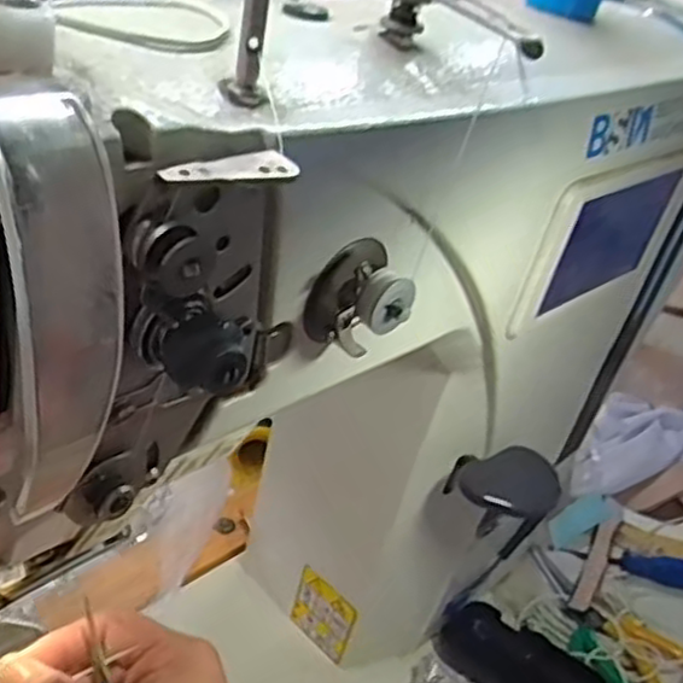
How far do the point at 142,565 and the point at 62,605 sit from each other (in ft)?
0.209

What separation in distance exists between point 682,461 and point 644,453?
0.041 m

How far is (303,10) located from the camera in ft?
0.995

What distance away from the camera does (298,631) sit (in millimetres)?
578

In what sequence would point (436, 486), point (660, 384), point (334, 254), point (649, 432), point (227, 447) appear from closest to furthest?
point (334, 254) < point (227, 447) < point (436, 486) < point (649, 432) < point (660, 384)

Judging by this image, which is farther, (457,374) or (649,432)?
(649,432)

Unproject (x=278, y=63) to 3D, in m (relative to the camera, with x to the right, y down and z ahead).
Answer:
(-0.020, -0.086, 0.261)

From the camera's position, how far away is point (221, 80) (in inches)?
9.48

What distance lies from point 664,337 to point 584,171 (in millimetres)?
817

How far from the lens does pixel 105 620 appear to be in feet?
1.072

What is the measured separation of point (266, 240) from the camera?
0.248m

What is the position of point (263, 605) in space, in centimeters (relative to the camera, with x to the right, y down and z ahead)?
(-5.7, 19.1, 59.7)

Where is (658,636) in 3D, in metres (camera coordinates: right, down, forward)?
(0.229, 0.214, 0.608)

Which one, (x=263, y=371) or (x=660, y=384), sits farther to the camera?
(x=660, y=384)

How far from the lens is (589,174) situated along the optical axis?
36.5cm

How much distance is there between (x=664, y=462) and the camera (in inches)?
30.41

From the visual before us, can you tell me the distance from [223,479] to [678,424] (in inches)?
17.06

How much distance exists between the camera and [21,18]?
17.6 centimetres

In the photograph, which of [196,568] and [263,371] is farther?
[196,568]

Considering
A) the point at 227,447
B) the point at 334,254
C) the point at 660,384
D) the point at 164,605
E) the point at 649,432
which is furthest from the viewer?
the point at 660,384

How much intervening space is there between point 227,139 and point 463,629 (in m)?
0.466

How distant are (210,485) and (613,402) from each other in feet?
1.257

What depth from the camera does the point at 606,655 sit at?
0.589 metres
